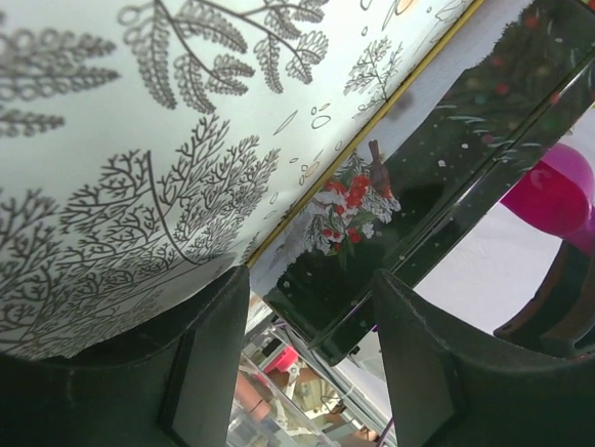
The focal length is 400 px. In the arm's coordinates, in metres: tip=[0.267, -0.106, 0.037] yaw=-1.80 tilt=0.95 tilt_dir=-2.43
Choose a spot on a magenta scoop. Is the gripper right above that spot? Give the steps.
Magenta scoop: at (552, 197)
Going straight down, the gripper lands at: (262, 233)
Error right in the image ~ 0.140 m
Error up in the image ~ -0.089 m, after correcting for the viewing angle (in raw pixels, the point is above the landing spot)
Image right, in the arm's axes = (cos(yaw), sin(yaw)) = (cos(-1.80), sin(-1.80)) = (-0.227, -0.974)
Image up, in the arm's axes = (-sin(yaw), cos(yaw)) = (0.974, -0.227)
Move = error right * image right + error up * image up = 0.140 * (-0.227, -0.974) + (-0.089) * (0.974, -0.227) = (-0.118, -0.116) m
Goal = tip + move = (0.267, -0.106) + (-0.118, -0.116) = (0.149, -0.222) m
Distance to move = sqrt((-0.118)**2 + (-0.116)**2) = 0.165 m
Lined up (within 0.02 m)? 0.165 >= 0.02, so no
